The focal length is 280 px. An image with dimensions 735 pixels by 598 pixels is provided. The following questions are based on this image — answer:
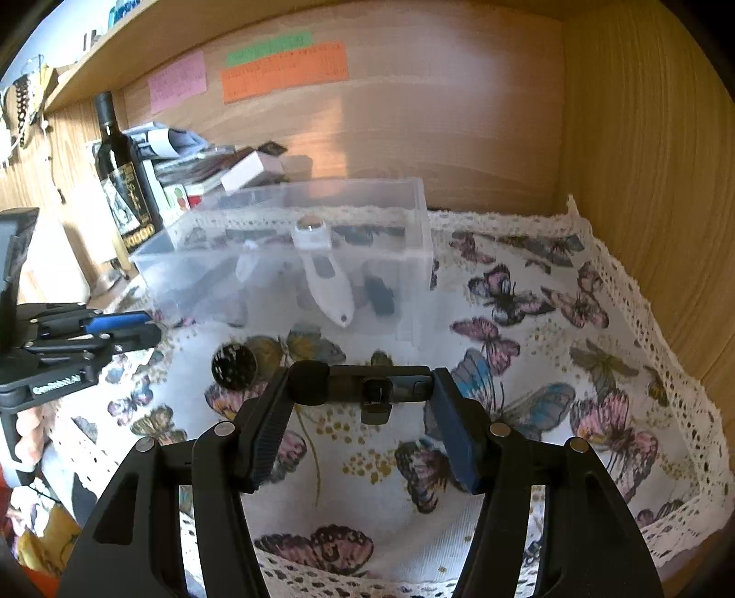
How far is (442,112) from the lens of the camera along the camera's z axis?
0.306 m

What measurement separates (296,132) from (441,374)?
1.304 ft

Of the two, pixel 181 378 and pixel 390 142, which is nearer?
pixel 181 378

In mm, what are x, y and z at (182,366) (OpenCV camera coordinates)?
(-140, 48, 187)

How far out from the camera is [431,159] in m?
0.355

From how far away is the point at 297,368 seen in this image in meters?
0.114

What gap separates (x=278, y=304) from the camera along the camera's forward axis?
19.8 centimetres

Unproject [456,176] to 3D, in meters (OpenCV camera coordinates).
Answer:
(0.138, -0.185, 0.361)

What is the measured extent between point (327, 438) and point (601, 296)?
0.284 meters

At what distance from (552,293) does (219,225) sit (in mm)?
402

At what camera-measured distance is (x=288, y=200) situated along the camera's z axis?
315 millimetres

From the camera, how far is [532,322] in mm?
198

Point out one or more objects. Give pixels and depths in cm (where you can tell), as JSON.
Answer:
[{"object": "dark glass bottle", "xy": [120, 175]}, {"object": "dark round disc", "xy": [234, 366], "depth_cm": 16.9}]

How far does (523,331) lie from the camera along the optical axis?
19.3 cm

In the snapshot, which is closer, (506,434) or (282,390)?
(506,434)

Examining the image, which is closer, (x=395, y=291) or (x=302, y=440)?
(x=302, y=440)

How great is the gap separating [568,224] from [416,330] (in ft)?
0.898

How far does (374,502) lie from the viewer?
0.378 ft
